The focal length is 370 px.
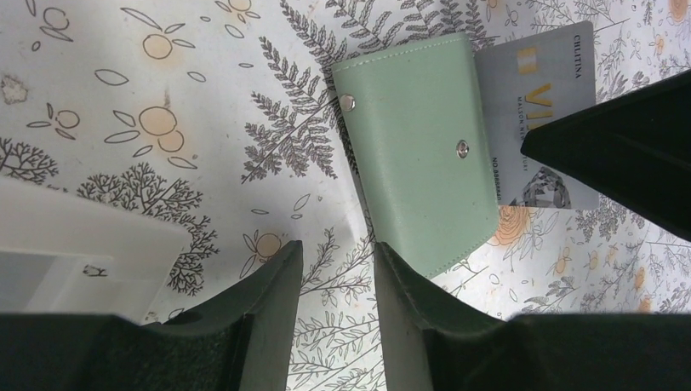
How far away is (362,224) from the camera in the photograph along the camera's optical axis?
16.8 centimetres

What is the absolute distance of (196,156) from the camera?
0.423ft

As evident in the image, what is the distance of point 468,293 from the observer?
0.693 ft

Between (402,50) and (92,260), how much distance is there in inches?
5.16

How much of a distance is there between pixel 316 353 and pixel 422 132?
0.109 m

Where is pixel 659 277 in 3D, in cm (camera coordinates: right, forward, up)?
(31.2, 35.9, -8.1)

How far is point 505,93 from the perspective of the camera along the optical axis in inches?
7.31

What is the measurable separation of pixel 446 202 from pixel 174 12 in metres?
0.133

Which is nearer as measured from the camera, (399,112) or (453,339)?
(453,339)

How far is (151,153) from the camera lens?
122 mm

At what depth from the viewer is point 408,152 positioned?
0.158m

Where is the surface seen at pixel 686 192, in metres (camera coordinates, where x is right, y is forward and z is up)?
(0.130, 0.139, 0.001)

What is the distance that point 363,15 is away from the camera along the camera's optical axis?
0.524ft

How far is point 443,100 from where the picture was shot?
16.7cm

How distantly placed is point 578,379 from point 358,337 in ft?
0.501

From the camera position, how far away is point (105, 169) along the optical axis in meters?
0.115

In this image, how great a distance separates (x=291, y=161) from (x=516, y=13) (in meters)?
0.165

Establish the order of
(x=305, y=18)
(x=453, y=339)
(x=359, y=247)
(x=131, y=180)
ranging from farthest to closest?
(x=359, y=247)
(x=305, y=18)
(x=131, y=180)
(x=453, y=339)

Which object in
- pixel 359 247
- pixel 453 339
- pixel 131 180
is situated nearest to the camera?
pixel 453 339

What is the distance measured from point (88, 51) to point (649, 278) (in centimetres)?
45.5

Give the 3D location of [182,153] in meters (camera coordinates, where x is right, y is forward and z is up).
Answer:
(-0.057, 0.126, 0.014)

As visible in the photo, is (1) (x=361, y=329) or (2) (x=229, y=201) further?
(1) (x=361, y=329)

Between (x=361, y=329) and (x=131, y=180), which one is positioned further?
(x=361, y=329)
